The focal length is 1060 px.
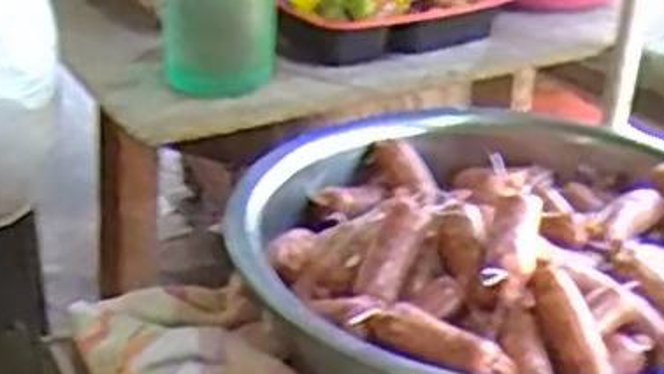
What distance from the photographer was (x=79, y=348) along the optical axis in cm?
72.9

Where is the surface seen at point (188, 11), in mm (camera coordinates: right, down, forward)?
(-115, -141, 860)

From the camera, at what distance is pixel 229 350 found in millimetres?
693

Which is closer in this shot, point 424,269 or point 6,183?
point 424,269

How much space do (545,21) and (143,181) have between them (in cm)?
41.4

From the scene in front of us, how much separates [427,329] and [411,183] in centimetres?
21.9

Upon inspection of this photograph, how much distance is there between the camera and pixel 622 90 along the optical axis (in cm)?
99.2

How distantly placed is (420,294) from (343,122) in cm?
24.4

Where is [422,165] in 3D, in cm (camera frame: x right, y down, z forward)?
(7.0, -1.6, 84.3)

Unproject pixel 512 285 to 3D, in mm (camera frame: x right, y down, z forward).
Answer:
(106, 58, 634)

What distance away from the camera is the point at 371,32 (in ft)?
3.043

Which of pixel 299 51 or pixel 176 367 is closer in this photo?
pixel 176 367

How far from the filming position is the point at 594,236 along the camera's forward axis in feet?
2.433

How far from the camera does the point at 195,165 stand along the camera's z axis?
7.530 feet

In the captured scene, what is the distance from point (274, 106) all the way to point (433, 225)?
0.678ft

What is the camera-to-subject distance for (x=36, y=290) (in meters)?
1.168

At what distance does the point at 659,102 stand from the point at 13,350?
0.766 meters

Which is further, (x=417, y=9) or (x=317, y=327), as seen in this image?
(x=417, y=9)

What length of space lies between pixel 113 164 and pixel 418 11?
0.335 metres

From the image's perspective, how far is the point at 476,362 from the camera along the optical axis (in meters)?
0.592

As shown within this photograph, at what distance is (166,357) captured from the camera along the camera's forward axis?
0.694m

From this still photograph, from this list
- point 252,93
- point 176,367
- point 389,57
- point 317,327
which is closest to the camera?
point 317,327

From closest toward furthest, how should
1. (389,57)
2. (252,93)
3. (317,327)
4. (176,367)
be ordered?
(317,327)
(176,367)
(252,93)
(389,57)
